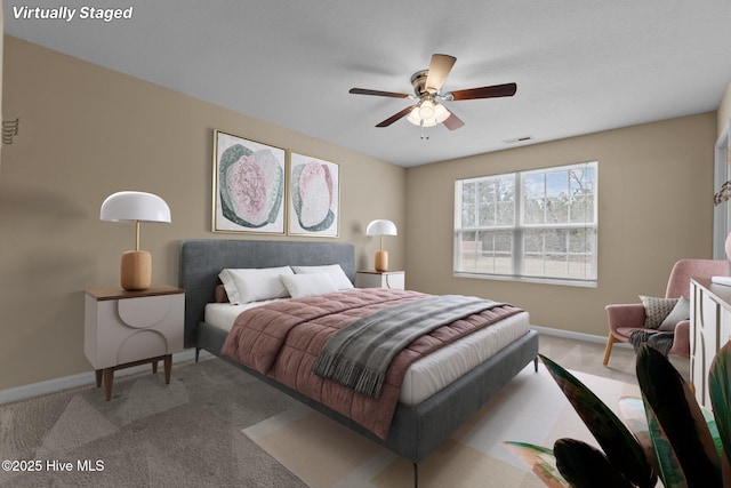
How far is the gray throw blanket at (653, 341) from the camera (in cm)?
275.8
